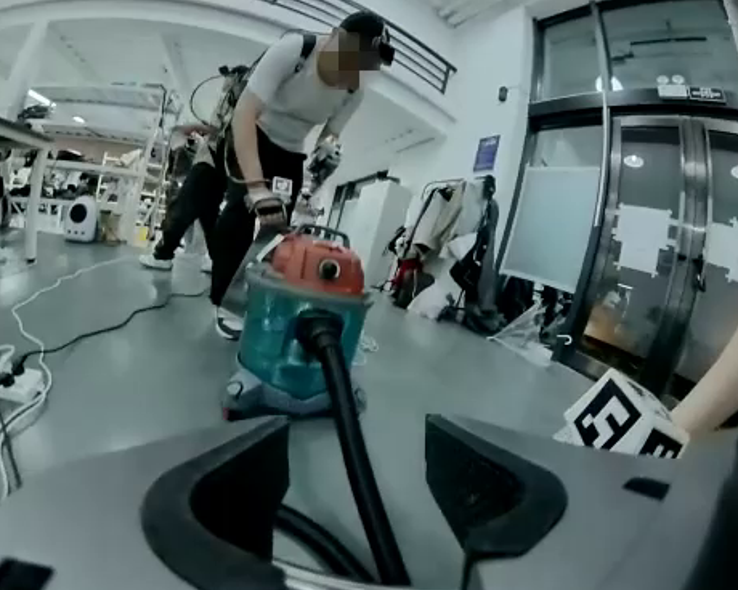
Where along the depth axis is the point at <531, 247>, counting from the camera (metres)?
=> 2.426 metres.
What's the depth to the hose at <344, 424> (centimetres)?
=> 33.7 centimetres.
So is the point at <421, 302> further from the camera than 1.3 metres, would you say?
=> Yep.
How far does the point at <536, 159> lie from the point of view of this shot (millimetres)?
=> 2450 millimetres.
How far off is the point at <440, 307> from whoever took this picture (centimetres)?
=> 245.3 centimetres.
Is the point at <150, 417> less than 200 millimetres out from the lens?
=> Nope.
